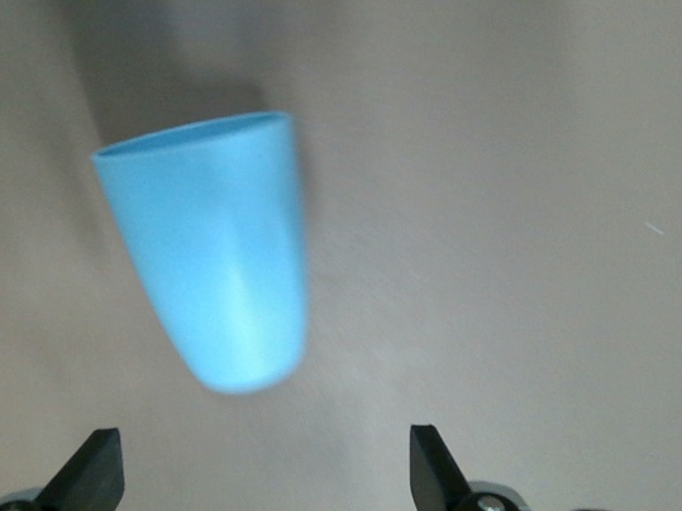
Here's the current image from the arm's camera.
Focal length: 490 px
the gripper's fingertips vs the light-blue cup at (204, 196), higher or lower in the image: Lower.
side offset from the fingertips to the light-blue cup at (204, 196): Left 2.0 centimetres.
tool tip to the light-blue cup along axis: 0.7 centimetres.
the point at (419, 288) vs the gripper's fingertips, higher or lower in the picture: Higher.
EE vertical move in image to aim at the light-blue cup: Up.
